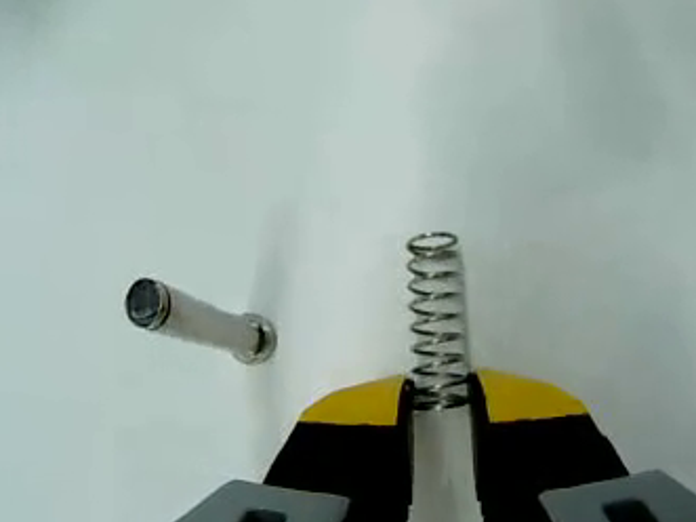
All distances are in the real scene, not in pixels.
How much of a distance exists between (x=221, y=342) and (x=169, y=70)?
0.149 m

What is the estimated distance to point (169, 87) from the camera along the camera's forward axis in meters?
0.197

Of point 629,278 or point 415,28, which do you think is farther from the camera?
point 415,28

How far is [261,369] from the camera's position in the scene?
0.483 ft

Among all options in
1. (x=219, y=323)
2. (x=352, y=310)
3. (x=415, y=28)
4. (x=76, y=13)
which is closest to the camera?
(x=219, y=323)

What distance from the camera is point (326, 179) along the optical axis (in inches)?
6.34

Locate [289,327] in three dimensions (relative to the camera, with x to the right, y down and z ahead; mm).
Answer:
(-20, 23, 149)

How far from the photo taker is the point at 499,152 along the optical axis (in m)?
0.148

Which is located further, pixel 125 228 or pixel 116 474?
pixel 125 228

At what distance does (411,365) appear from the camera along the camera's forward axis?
0.136 meters

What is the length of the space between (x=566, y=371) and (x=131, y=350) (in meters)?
0.156

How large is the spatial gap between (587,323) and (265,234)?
11.3 centimetres

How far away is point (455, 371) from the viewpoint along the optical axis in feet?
0.428

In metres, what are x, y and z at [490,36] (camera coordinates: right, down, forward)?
(0.058, -0.093, 0.162)

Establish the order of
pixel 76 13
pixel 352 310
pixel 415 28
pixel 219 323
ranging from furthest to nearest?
pixel 76 13 → pixel 415 28 → pixel 352 310 → pixel 219 323

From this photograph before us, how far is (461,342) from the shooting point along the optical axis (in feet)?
0.438

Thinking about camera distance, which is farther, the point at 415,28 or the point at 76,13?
the point at 76,13

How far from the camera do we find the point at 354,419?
9.2 cm

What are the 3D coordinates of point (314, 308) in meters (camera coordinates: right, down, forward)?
(-0.011, 0.016, 0.149)

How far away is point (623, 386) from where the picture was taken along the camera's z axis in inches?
4.59

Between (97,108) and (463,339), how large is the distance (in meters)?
0.214

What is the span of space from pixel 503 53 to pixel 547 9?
3.6 cm

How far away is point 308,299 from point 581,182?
0.335 ft
